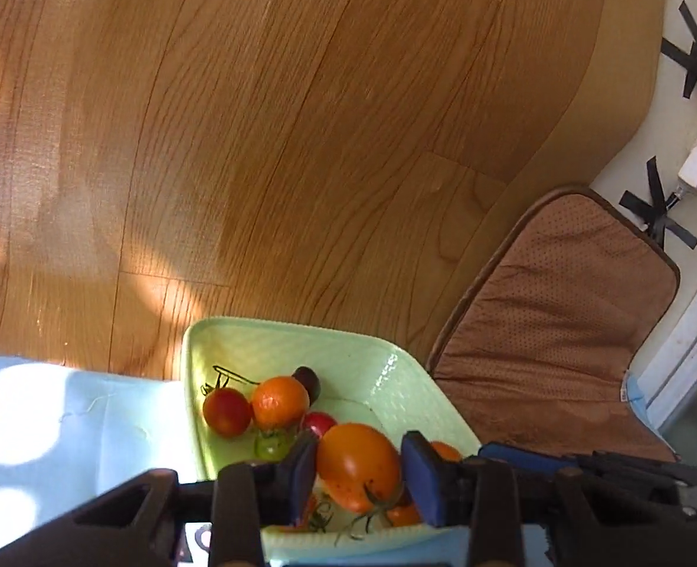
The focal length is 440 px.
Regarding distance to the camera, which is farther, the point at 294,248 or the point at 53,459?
the point at 294,248

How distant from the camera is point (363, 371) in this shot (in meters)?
0.336

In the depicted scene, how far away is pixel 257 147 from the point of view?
10.41 inches

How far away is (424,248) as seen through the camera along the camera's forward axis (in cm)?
36.0

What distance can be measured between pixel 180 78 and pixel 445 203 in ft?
0.698

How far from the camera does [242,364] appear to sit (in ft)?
0.979

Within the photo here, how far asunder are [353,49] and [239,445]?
24.7cm

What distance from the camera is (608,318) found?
17.95 inches

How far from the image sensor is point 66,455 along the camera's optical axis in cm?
19.0

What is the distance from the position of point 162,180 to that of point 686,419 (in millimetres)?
796

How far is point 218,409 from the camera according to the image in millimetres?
246

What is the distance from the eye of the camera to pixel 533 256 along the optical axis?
1.215 ft

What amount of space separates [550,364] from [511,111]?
311mm

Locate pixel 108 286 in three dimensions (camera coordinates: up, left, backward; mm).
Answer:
(2, 174, -287)

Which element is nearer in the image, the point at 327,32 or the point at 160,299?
the point at 327,32

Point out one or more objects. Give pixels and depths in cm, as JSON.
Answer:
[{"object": "pale green square tray", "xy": [390, 365], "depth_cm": 33.5}, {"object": "brown padded cushion", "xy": [550, 336], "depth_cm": 44.2}, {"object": "large orange tomato", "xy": [359, 465], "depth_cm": 13.8}, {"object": "light blue cloth", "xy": [31, 424], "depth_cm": 19.5}, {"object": "wood-pattern floor sheet", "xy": [237, 140], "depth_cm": 25.8}]

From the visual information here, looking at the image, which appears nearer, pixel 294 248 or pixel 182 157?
pixel 182 157

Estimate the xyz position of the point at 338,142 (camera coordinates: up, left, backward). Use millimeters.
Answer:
(92, 7, -276)
